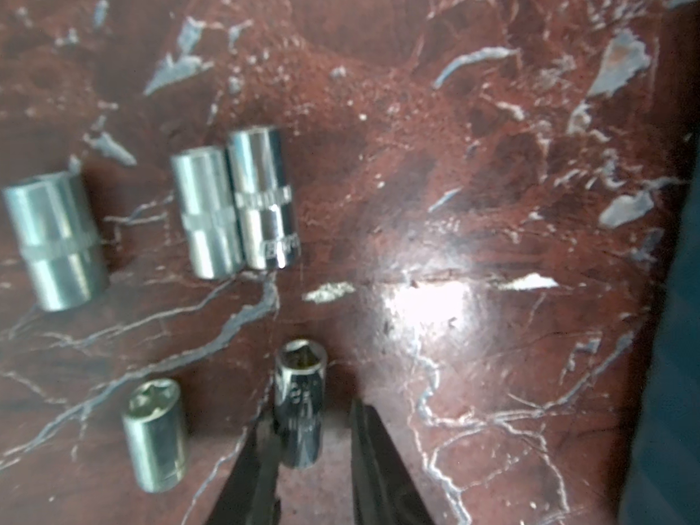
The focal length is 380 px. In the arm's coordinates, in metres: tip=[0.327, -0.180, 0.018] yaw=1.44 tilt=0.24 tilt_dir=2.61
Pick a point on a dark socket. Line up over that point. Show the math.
Dark socket: at (300, 408)
Spot straight below the gripper: (317, 422)
Gap right in the image ≈ -0.004 m
Gap up in the image ≈ 0.009 m
Image right, in the arm's axes = (cos(yaw), sin(yaw)) = (cos(1.44), sin(1.44)) = (0.130, 0.991)
Image up, in the arm's axes = (-sin(yaw), cos(yaw)) = (-0.991, 0.130)
Move = gap right · image right + gap up · image up = -0.004 · (0.130, 0.991) + 0.009 · (-0.991, 0.130) = (-0.009, -0.003) m
Goal = tip + move = (0.327, -0.180) + (-0.009, -0.003) = (0.318, -0.183) m
Length of the move = √((-0.009)² + (-0.003)²) = 0.009 m
Lined up before moving (within 0.02 m)? 0.009 < 0.02, so yes
